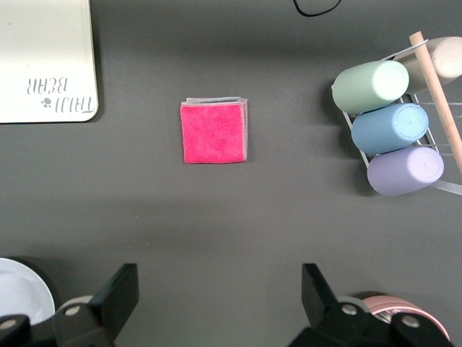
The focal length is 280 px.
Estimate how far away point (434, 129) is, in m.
0.523
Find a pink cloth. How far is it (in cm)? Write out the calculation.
Location: (213, 131)
Endpoints: (213, 98), (214, 163)
Size in the image = sqrt((214 - 213)**2 + (163 - 98)**2) = 65 px
Actual size ~ 12.2 cm
Distance from the camera = focal length * actual size / size in the image = 280 * 12.2 / 65 = 52.6 cm
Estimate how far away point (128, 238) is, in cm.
58.1
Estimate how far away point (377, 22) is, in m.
0.503
